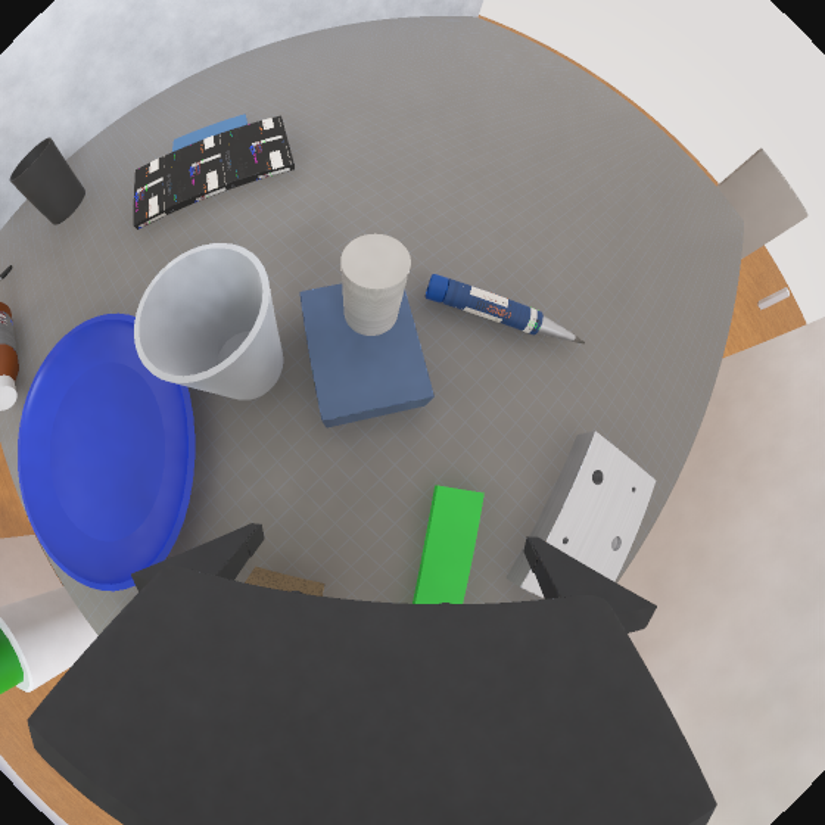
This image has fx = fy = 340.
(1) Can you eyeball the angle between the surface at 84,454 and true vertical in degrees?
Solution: 90
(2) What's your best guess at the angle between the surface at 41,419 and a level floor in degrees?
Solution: 25
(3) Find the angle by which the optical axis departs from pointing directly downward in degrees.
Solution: 14
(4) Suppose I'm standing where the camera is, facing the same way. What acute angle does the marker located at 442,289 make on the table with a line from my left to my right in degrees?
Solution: 14
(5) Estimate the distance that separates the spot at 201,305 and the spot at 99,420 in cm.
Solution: 12.6
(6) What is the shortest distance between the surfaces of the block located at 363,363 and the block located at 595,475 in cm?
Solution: 10.4
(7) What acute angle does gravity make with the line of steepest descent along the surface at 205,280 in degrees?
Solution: 8
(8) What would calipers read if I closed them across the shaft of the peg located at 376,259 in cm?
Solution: 3.1
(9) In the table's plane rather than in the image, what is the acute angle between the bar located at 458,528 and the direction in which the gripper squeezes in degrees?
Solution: 82
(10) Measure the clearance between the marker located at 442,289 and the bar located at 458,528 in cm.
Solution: 11.3
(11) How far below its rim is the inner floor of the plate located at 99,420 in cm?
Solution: 1.6
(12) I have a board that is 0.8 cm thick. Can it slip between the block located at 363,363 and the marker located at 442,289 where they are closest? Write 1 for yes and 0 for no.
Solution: 1
